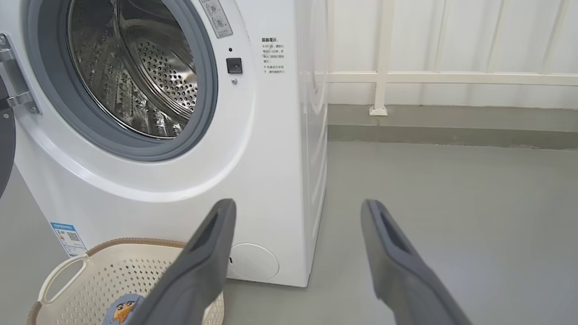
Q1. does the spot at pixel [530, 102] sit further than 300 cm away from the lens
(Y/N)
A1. N.

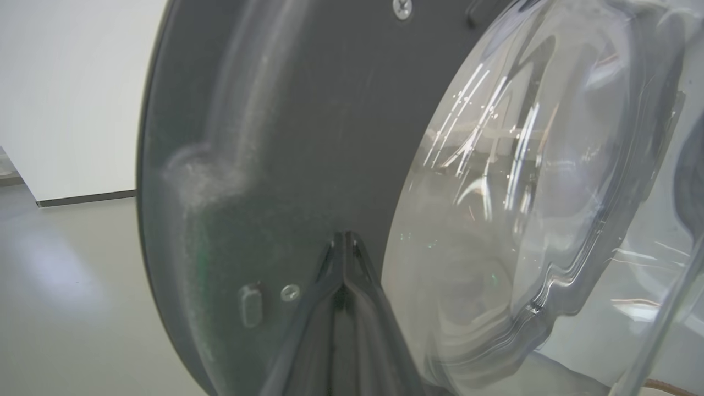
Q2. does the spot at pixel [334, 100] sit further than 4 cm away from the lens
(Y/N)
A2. Y.

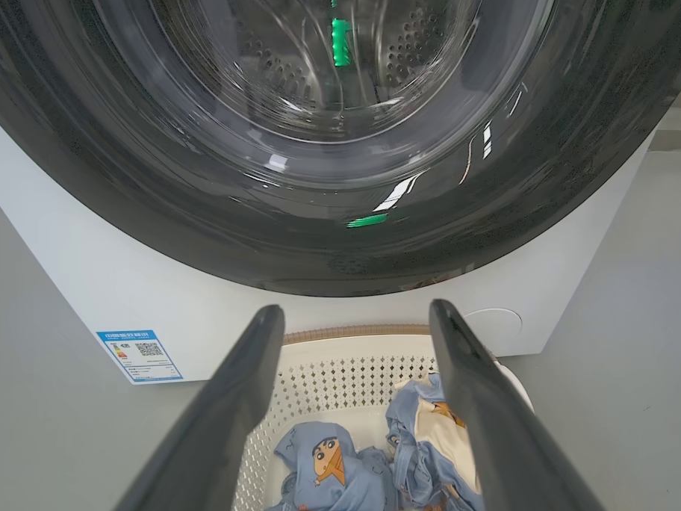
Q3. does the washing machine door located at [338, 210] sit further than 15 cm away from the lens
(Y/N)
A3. Y.

